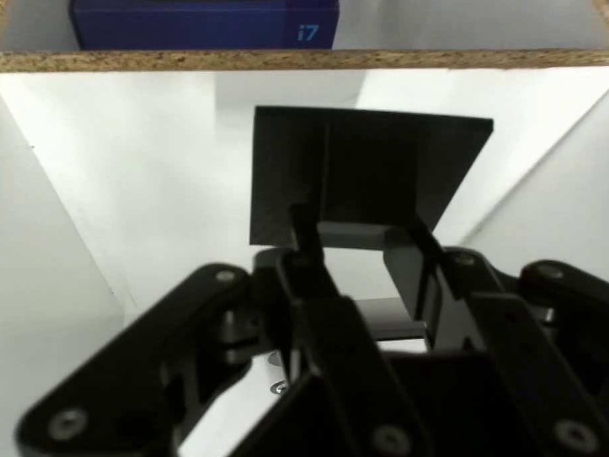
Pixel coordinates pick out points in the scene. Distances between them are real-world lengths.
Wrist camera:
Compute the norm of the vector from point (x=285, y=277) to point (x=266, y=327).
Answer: Roughly 0.014 m in a straight line.
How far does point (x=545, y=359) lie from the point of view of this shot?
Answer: Estimated at 0.090 m.
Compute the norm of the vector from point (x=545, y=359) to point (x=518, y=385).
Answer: Roughly 0.010 m in a straight line.
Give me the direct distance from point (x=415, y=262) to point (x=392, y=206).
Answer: I get 0.024 m.
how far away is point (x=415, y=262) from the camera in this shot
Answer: The camera is 0.147 m from point (x=415, y=262).
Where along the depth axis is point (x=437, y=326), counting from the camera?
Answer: 0.132 m or so.
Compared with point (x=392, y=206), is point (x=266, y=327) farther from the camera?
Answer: No
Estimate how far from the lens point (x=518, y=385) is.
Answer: 0.084 m, roughly.
